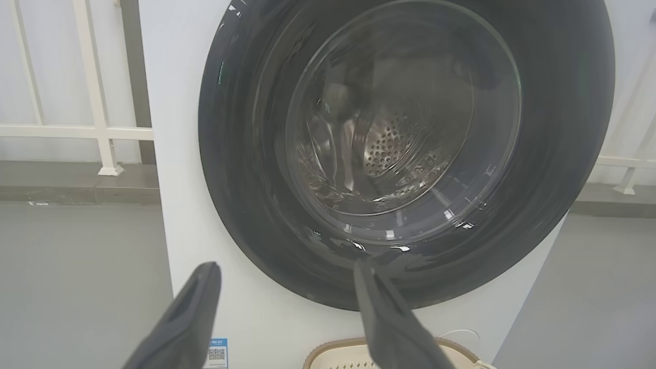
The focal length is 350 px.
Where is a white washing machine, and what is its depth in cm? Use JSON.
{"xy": [383, 90], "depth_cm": 43.8}
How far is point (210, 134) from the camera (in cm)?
37.6
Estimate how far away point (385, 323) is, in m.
0.081
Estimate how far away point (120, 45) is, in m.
1.123
